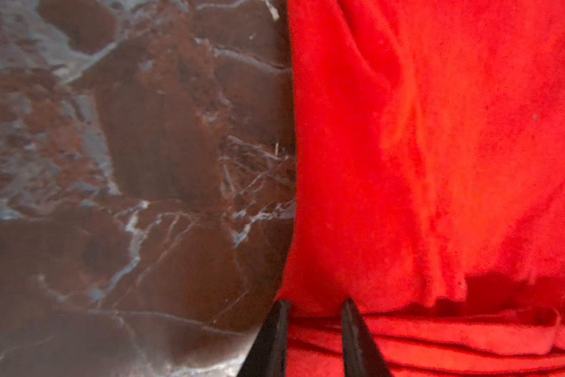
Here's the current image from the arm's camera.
The up/down move of the end effector in its own frame that lines it up with the red cloth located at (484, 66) is eight centimetres up.
To line up with the red cloth, the gripper must shift right.
The approach-axis offset between the TCP and the red cloth is five centimetres.
